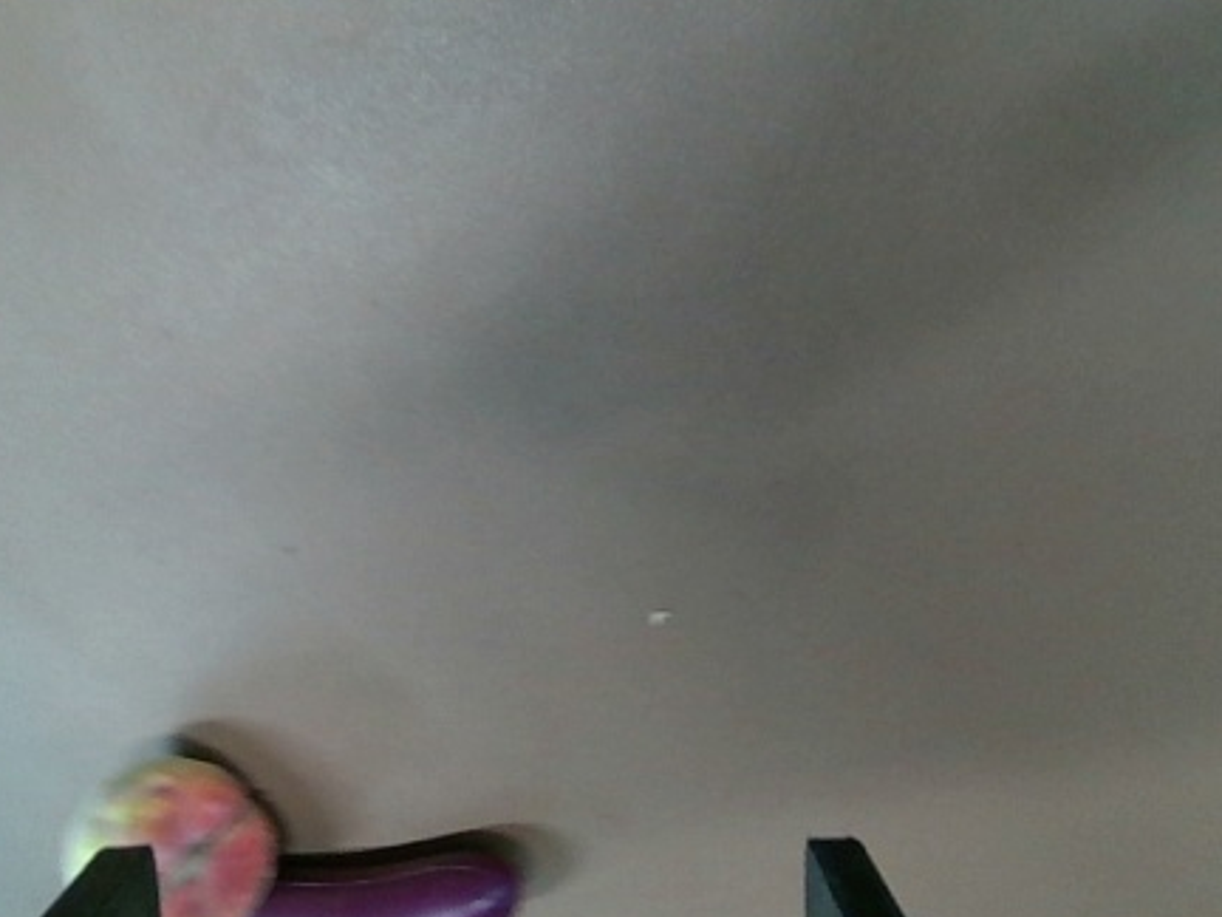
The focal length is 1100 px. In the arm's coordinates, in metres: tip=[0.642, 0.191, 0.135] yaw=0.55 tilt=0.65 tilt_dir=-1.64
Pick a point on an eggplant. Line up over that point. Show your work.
Eggplant: pixel (371, 898)
Spot straight below the gripper: (728, 407)
Gap right in the picture ≈ -0.112 m
Gap up in the picture ≈ -0.236 m
Picture right, in the arm's axes = (cos(yaw), sin(yaw)) = (cos(0.55), sin(0.55)) = (0.853, 0.523)
Picture up, in the arm's axes = (-sin(yaw), cos(yaw)) = (-0.523, 0.853)
Move = gap right × picture right + gap up × picture up = -0.112 × (0.853, 0.523) + (-0.236) × (-0.523, 0.853) = (0.028, -0.260) m
New position = tip + move = (0.642, 0.191) + (0.028, -0.260) = (0.670, -0.069) m
Distance to move = √(0.028² + (-0.260)²) = 0.262 m
Lined up already (within 0.02 m)? 0.262 ≥ 0.02, so no
